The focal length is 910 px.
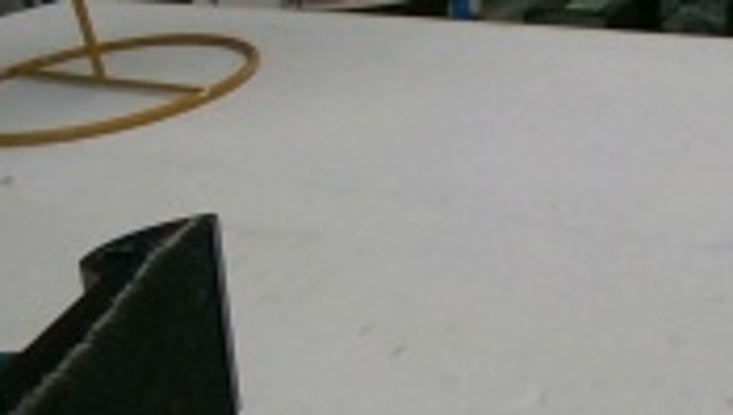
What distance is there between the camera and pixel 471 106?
1.282 ft

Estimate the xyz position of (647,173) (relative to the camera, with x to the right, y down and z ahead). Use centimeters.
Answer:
(9.7, -1.2, 30.4)

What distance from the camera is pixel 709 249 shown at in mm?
254

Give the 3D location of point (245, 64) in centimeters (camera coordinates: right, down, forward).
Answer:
(-6.0, -7.3, 48.7)

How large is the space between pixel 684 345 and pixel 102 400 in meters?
0.172

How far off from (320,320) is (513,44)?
0.845 feet

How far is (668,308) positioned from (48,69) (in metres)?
0.420

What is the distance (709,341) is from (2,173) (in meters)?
0.303

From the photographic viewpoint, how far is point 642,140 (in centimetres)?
33.2

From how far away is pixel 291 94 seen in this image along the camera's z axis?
1.452ft

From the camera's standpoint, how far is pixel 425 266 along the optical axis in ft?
0.899

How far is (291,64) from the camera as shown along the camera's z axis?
19.37 inches

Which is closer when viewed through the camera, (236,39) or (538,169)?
(538,169)

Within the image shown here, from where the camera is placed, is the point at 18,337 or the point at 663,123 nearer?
the point at 18,337

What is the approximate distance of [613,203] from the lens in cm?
28.9

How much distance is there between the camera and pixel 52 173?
0.395 meters

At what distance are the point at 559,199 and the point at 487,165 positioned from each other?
0.040 metres

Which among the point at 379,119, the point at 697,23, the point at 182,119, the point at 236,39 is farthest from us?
the point at 697,23

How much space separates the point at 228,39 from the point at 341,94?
136mm

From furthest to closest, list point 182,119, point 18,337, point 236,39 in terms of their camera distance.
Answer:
point 236,39
point 182,119
point 18,337

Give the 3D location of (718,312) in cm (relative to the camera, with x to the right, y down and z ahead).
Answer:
(9.1, 2.7, 22.5)

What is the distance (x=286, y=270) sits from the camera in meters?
0.285

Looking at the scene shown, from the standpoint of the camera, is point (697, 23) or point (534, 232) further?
point (697, 23)
